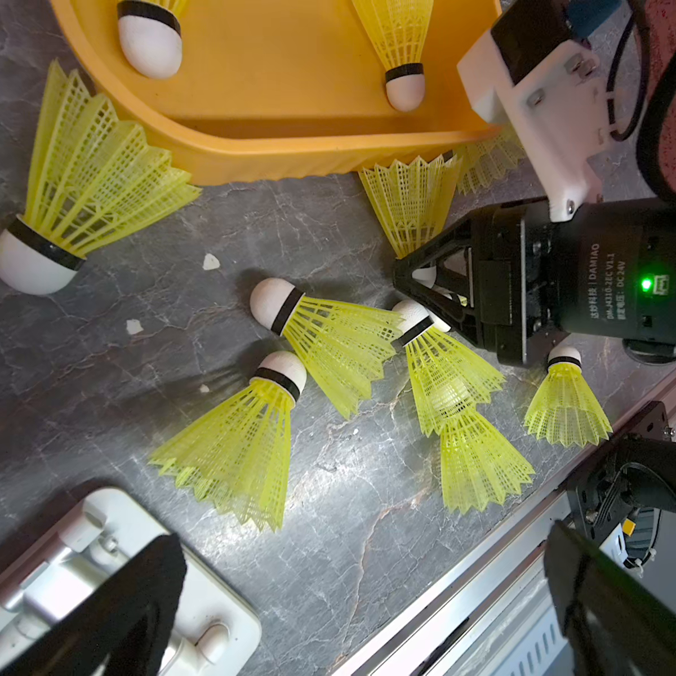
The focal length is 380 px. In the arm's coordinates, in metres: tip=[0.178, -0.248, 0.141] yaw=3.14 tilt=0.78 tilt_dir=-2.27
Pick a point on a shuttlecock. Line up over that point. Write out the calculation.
Shuttlecock: pixel (105, 184)
Spot straight below the gripper: (268, 480)
Gap right in the picture ~ -0.063 m
Gap up in the picture ~ 0.110 m
Picture right, in the arm's axes = (cos(yaw), sin(yaw)) = (cos(3.14), sin(3.14)) = (-1.000, 0.002)
Picture up, in the arm's axes = (-sin(yaw), cos(yaw)) = (-0.002, -1.000)
Move = gap right * picture right + gap up * picture up = -0.063 * (-1.000, 0.002) + 0.110 * (-0.002, -1.000) = (0.063, -0.110) m
New position = tip + move = (0.178, -0.248) + (0.063, -0.110) = (0.241, -0.358) m
Distance to move = sqrt(0.063**2 + (-0.110)**2) = 0.127 m
Lined up already (within 0.02 m)? 0.127 >= 0.02, so no
